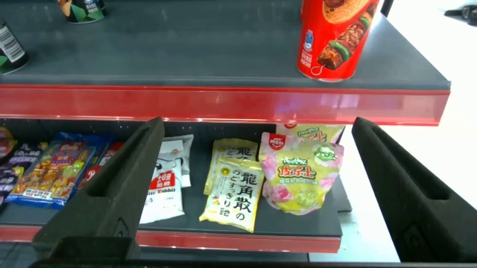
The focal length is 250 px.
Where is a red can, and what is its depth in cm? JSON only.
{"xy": [336, 37], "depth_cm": 23.0}
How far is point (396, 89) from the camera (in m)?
0.266
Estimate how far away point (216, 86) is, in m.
0.260
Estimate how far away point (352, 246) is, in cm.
106.6
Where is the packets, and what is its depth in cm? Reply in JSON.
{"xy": [302, 179], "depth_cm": 54.5}
